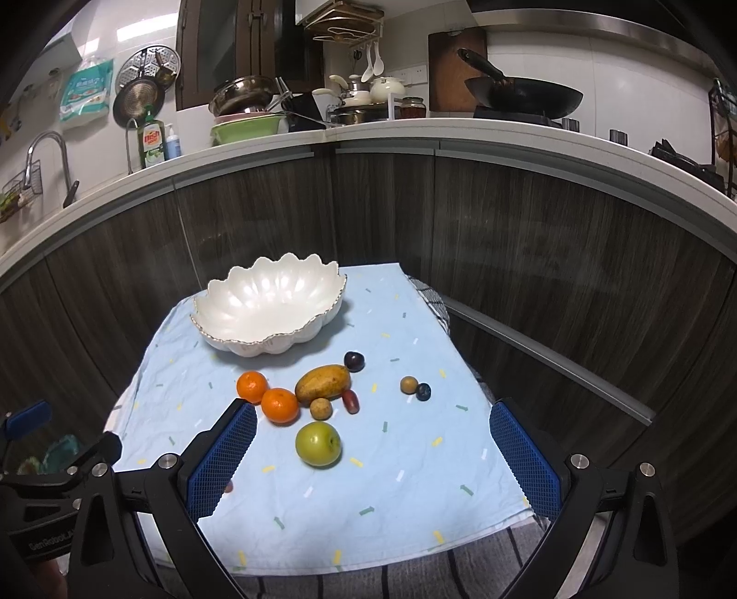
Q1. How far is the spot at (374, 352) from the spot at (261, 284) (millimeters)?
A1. 301

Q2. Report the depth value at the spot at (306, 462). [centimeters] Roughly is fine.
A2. 28

